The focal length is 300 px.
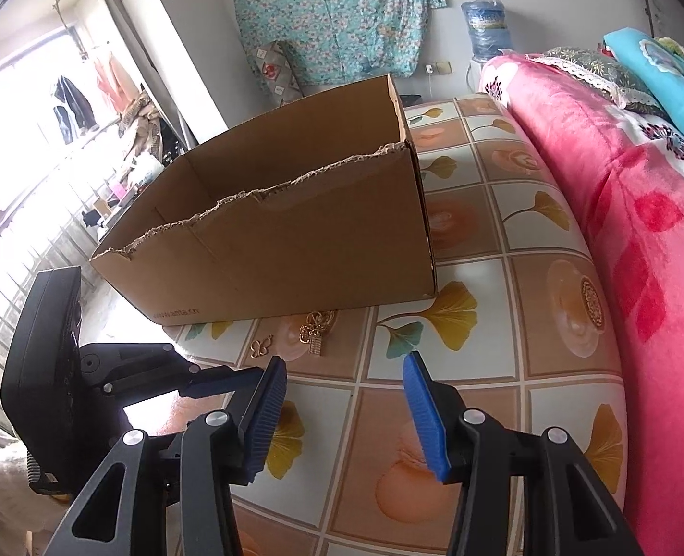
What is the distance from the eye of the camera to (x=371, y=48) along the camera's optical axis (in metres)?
1.461

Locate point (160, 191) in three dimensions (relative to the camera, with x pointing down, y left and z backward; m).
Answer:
(-0.114, 0.235, -0.316)

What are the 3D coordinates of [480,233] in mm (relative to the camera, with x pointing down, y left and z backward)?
(-36, -109, -212)

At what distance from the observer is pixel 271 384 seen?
3.84 inches

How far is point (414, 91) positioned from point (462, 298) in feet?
6.423

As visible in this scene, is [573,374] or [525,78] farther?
[525,78]

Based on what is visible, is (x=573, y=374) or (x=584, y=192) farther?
(x=584, y=192)

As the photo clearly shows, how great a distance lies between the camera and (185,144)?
1.639 m

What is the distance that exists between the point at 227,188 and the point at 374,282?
12.54 inches

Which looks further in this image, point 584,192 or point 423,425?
point 584,192

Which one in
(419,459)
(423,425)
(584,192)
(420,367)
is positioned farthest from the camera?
(584,192)

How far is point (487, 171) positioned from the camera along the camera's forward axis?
0.850ft

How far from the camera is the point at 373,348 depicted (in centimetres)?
18.1

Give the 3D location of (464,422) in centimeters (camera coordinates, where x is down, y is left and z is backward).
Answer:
(4.1, -3.5, -7.2)

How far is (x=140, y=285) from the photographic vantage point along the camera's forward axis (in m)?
0.217

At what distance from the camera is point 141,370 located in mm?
160

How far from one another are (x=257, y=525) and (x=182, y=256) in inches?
7.15

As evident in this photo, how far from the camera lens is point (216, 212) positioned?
0.492 feet

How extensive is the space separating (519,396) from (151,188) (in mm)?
420

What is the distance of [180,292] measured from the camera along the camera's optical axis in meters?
0.217

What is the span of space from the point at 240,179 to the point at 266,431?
379 mm

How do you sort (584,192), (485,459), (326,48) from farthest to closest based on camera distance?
(326,48) → (584,192) → (485,459)

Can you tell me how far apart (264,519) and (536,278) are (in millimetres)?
231
